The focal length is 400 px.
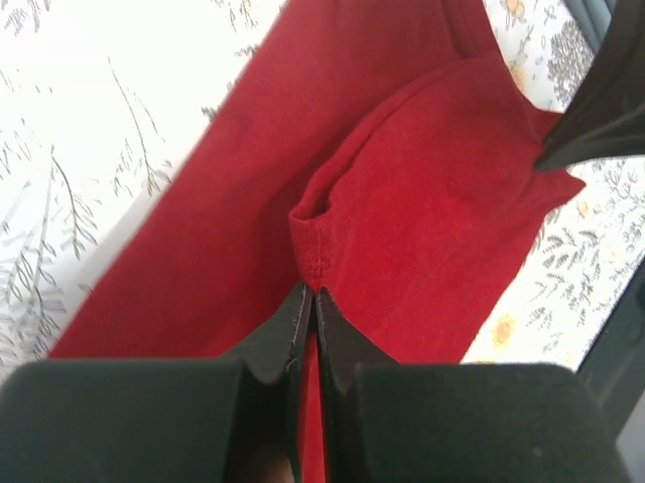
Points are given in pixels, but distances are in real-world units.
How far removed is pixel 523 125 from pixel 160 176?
0.673 ft

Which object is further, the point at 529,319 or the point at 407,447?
the point at 529,319

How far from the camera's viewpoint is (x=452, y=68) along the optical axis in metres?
0.219

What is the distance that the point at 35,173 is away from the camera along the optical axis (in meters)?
0.150

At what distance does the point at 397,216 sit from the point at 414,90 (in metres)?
0.069

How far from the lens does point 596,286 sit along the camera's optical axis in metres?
0.341

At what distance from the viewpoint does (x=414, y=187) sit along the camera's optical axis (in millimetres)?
217

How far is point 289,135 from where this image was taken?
0.605 ft

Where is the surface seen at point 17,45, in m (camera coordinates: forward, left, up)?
(0.141, 0.107, 0.072)

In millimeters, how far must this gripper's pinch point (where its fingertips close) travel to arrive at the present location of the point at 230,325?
57

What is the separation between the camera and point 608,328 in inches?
14.33

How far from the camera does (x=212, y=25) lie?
0.169 m

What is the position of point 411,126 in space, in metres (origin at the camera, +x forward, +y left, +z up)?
(0.208, -0.051, 0.063)

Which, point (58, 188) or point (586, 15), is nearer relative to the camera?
point (58, 188)

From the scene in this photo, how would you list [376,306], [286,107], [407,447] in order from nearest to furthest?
1. [407,447]
2. [286,107]
3. [376,306]

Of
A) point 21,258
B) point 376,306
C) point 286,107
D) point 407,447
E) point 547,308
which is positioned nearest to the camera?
point 407,447

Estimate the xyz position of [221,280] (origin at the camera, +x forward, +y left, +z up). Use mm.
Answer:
(180, 43, -16)

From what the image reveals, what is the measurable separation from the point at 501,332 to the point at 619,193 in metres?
0.165

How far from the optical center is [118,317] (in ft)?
0.538

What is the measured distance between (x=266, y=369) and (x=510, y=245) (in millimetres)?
241

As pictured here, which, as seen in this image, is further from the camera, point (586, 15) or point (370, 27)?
point (586, 15)

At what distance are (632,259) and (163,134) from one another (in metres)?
0.410

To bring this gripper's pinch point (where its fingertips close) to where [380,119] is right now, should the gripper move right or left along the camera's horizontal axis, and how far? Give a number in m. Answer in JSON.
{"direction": "right", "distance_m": 0.035}

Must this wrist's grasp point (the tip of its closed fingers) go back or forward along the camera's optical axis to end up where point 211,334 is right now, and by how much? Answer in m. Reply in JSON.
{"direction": "forward", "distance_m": 0.033}

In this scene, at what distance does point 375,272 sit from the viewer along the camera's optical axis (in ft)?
0.705

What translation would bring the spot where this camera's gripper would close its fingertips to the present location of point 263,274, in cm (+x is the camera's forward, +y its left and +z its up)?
(4.0, 2.3, 0.4)

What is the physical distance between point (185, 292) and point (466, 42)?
20.4 cm
